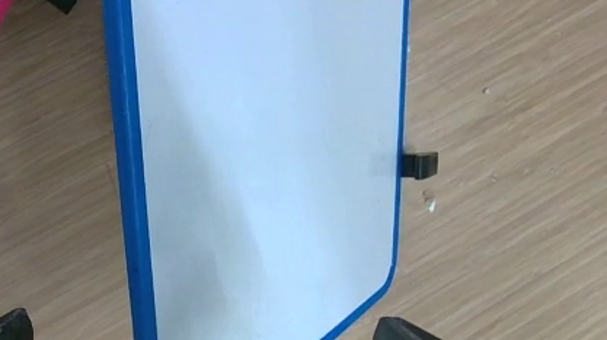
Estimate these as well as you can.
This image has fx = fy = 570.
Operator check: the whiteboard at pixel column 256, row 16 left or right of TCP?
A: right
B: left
A

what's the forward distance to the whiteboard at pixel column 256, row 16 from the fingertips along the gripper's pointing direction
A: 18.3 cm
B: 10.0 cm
B

